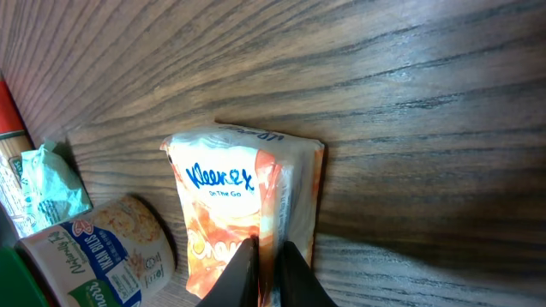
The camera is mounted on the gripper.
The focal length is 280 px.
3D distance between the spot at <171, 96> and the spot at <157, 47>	0.8 inches
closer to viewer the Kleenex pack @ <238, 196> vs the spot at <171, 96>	The Kleenex pack @ <238, 196>
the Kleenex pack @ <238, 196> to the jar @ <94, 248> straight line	4.0 inches
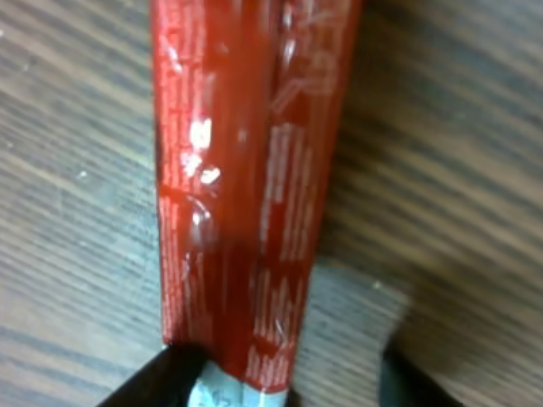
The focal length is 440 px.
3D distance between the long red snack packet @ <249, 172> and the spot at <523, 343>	2.6 inches
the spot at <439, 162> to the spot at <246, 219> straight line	1.3 inches
